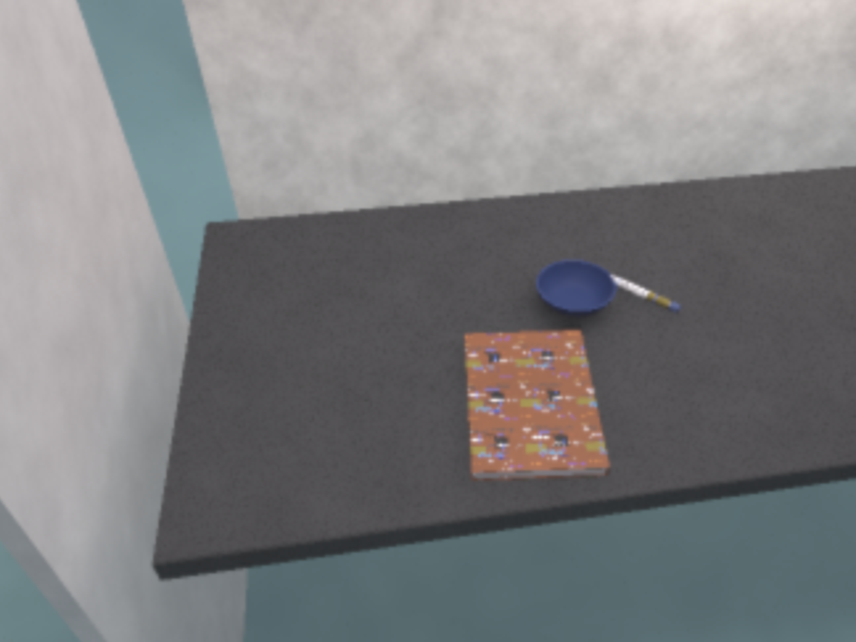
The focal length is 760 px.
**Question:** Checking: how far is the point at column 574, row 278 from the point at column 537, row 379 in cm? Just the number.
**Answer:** 18

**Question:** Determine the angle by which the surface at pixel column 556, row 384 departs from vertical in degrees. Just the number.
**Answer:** 90

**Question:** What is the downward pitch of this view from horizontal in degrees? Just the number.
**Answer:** 42

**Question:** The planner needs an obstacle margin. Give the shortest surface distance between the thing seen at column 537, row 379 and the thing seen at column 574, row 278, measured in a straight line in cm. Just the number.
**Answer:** 2

